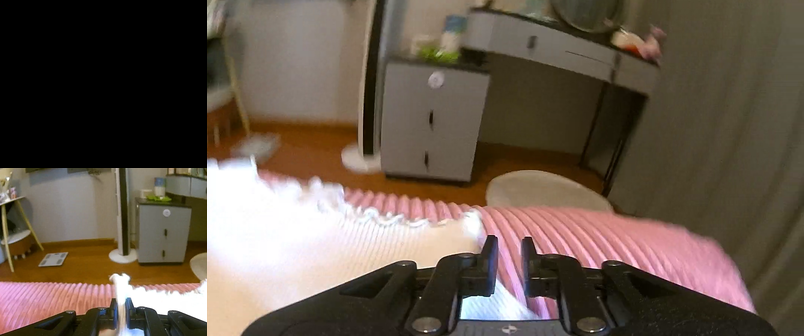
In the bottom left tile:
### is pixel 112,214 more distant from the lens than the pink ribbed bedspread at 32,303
Yes.

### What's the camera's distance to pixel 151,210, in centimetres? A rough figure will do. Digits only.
97

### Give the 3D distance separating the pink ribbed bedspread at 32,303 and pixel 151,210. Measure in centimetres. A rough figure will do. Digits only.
95

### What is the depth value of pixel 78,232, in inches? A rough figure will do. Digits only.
64

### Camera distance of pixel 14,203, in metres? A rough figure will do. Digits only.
1.50

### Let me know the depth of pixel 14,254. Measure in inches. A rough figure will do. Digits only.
60

